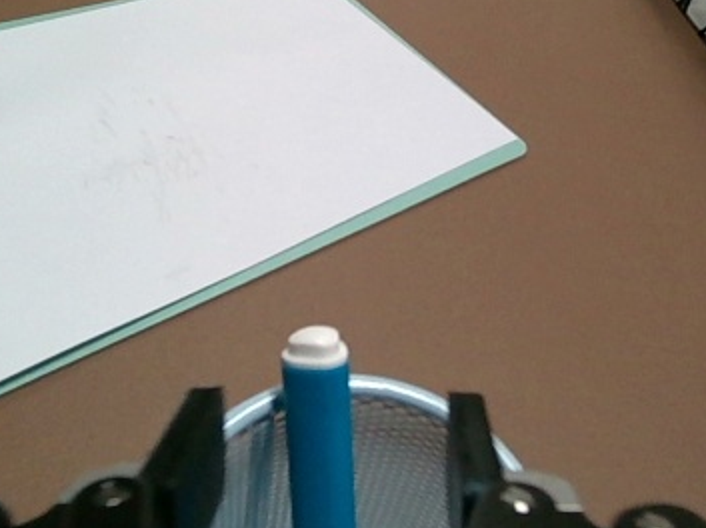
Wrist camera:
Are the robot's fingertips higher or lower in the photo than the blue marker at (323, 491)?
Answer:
higher
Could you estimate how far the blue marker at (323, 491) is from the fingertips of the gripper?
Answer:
1.2 cm
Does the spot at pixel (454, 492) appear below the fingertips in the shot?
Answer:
yes
